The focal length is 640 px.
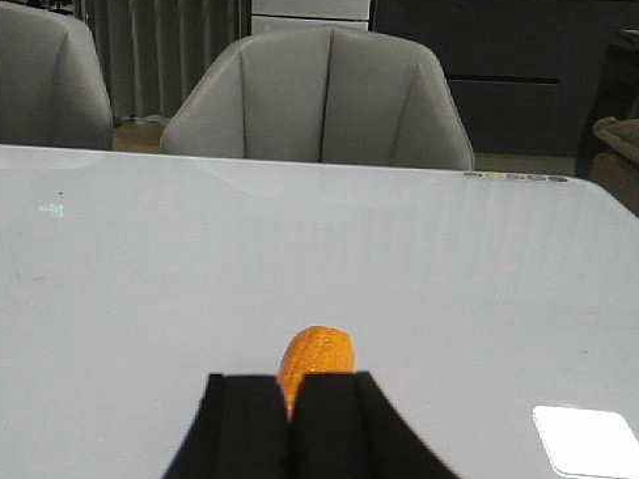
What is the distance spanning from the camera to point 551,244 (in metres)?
0.69

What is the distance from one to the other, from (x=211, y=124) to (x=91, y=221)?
1.316 ft

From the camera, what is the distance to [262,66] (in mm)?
1062

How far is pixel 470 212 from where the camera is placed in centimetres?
76.5

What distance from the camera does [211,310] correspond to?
1.689 ft

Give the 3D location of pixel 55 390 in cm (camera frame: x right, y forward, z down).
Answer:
(-17.1, 40.9, 9.8)

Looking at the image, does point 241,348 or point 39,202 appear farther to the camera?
point 39,202

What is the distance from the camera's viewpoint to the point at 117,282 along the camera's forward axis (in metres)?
0.55

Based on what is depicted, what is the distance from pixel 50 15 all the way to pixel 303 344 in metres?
1.04

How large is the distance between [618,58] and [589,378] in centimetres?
195.2

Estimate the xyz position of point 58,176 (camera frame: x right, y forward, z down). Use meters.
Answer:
(-0.326, 0.792, -0.079)

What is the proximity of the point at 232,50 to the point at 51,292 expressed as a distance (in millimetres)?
650

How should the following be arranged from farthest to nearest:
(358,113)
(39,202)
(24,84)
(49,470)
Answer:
(24,84) > (358,113) > (39,202) > (49,470)

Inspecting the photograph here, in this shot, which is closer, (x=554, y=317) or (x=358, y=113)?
(x=554, y=317)

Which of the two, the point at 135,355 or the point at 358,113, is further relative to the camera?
the point at 358,113

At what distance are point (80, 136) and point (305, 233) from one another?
0.61m

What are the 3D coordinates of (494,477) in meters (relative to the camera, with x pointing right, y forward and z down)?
(0.097, 0.369, 0.133)

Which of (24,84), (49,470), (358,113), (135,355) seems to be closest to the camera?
(49,470)

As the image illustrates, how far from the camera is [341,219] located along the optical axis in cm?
72.1

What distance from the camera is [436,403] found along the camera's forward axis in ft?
1.40

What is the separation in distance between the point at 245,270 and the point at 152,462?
252 mm

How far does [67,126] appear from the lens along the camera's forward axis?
3.674ft

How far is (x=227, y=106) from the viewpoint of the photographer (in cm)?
104.1
